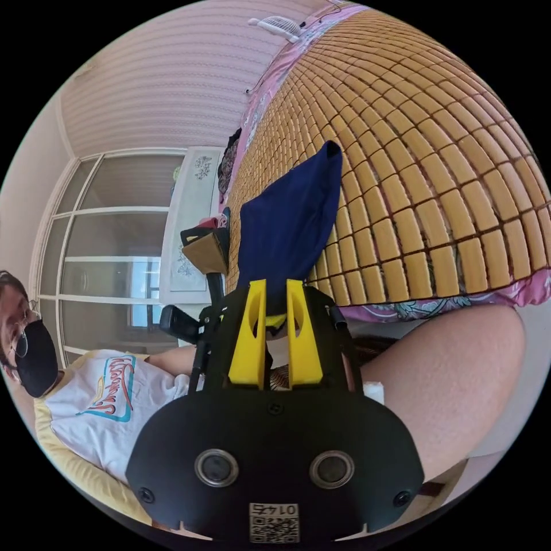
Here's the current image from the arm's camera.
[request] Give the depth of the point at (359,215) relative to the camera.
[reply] About 15.6 cm
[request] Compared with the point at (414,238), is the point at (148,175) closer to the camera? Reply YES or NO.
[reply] NO
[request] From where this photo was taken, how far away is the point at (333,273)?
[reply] About 19.4 cm
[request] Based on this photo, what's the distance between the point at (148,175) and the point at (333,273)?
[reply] About 250.2 cm
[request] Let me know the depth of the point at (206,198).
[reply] About 142.3 cm
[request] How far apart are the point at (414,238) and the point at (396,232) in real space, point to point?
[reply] About 1.9 cm
